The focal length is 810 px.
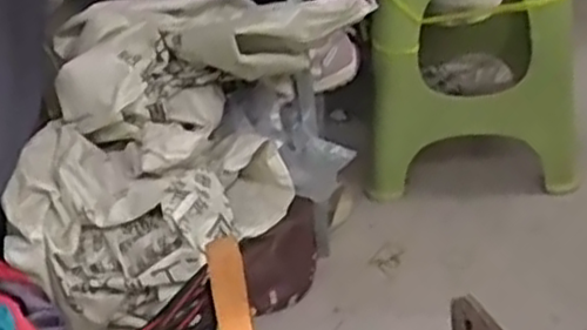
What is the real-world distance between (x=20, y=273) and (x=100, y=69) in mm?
262

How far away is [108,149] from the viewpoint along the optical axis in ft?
3.527

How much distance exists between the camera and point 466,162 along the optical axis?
131.3 cm

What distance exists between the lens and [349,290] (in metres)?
1.153

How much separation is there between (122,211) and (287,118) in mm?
278

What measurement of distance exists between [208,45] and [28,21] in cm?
22.2

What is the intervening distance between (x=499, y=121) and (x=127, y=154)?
591mm

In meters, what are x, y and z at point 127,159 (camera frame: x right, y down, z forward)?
(-0.209, -0.007, 1.016)

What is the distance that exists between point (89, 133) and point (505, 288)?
60.7 centimetres

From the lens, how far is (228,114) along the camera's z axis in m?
1.141

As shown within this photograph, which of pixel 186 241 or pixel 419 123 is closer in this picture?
pixel 186 241

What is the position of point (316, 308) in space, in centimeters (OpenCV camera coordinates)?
(3.1, 19.5, 110.4)

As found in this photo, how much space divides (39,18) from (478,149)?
69.2 cm

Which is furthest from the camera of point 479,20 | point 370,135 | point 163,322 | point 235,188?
point 479,20

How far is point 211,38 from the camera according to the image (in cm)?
95.0

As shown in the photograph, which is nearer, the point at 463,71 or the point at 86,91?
the point at 86,91

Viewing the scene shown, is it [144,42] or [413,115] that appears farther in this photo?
[413,115]

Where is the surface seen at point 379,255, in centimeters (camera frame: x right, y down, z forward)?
(12.6, 13.2, 118.7)

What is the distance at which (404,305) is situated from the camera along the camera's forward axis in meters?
1.119

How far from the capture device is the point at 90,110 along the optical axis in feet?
3.281

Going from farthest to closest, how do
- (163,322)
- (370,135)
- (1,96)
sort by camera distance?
1. (370,135)
2. (1,96)
3. (163,322)

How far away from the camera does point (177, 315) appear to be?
2.326 feet

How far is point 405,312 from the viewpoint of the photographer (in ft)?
3.650
